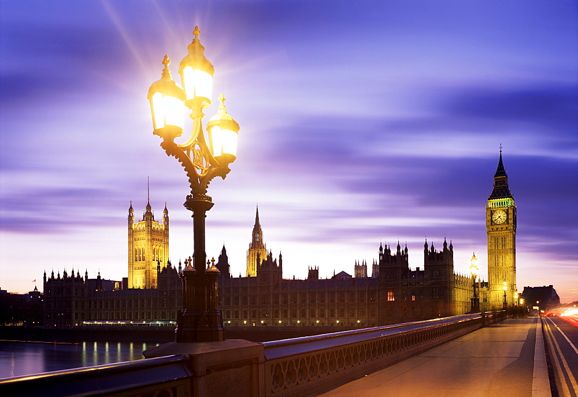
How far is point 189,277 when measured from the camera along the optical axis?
8.36 metres

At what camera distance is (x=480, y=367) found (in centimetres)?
1438

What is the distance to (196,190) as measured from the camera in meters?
8.73

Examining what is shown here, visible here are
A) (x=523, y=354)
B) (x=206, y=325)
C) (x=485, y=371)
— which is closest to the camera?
(x=206, y=325)

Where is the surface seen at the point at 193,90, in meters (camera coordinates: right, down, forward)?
(-1.59, -1.81, 8.95)

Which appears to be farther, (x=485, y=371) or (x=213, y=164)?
(x=485, y=371)

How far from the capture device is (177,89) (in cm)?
827

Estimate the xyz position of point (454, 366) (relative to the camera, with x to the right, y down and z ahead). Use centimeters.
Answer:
(450, 459, 1460)

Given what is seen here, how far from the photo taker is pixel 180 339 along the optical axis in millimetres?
7883

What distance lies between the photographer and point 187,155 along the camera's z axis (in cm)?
845

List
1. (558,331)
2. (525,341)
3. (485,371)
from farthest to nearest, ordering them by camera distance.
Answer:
(558,331) → (525,341) → (485,371)

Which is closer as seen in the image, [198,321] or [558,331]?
[198,321]

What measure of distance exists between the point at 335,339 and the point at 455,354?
798 cm

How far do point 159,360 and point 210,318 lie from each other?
1769 millimetres

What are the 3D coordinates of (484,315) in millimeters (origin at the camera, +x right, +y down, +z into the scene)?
(15093, 9073, 41344)

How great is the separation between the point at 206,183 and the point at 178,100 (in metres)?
1.42

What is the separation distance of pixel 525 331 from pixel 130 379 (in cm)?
3052

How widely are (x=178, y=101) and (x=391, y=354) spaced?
1075cm

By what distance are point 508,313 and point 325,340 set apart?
6765cm

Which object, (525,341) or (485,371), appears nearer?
(485,371)

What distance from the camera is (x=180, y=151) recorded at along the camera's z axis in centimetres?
833

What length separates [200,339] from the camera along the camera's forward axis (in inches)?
309

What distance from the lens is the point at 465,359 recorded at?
54.0 feet
